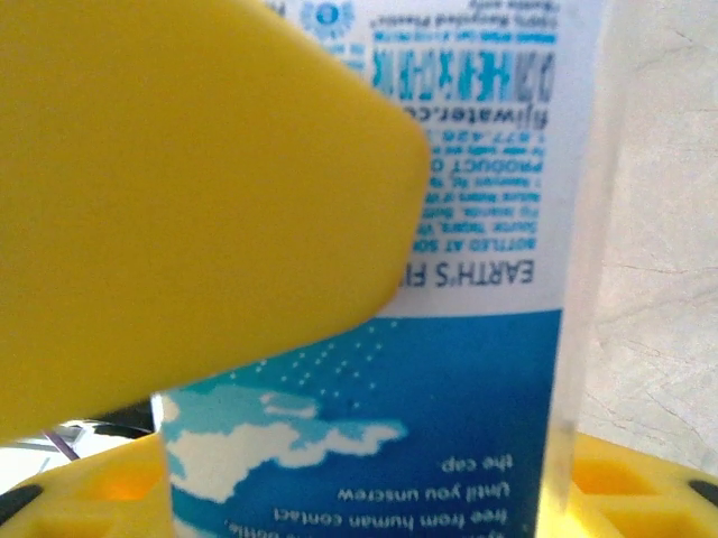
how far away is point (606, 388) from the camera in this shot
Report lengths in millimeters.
267 millimeters

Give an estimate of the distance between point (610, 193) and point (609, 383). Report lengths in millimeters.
136 millimeters

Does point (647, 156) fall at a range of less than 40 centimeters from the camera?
yes

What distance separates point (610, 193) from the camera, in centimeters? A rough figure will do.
31 centimeters

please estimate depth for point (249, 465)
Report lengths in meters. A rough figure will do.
0.05 meters

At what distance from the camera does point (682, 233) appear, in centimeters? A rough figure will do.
27 centimeters

